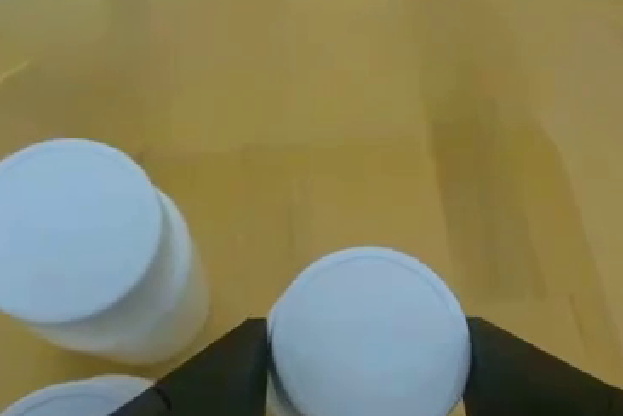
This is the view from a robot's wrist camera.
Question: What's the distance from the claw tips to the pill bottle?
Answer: 1.2 cm

